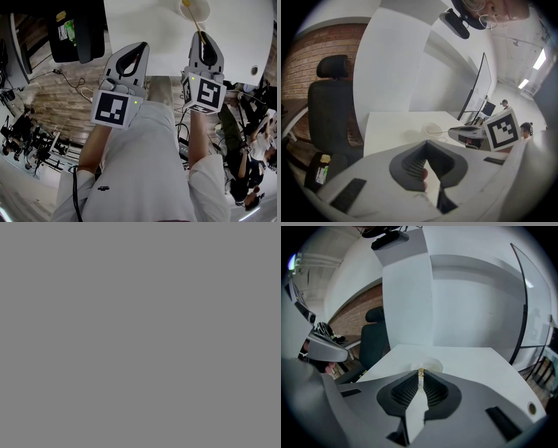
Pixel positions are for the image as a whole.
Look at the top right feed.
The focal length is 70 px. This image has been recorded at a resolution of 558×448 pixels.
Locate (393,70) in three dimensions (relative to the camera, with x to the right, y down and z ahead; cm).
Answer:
(-16.5, -24.2, 34.1)

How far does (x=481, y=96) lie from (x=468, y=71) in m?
0.567

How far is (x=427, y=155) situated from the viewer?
9.4 cm

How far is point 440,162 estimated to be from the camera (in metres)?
0.068

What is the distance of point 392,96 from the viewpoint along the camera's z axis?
41.8cm

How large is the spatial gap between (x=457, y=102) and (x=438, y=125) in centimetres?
96.0

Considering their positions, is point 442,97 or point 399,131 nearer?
point 399,131

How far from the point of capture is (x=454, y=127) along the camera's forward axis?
51.1 cm

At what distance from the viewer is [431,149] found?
0.088 meters

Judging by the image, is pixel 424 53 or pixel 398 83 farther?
pixel 424 53

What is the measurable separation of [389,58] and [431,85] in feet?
1.732

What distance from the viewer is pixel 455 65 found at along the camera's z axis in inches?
28.81

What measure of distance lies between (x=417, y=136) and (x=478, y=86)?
3.464 ft

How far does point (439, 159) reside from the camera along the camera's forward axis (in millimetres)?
71

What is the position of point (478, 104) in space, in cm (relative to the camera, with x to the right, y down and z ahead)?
(124.3, -11.5, 112.7)

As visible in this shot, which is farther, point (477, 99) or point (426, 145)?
point (477, 99)

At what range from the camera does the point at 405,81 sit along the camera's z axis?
1.342 feet
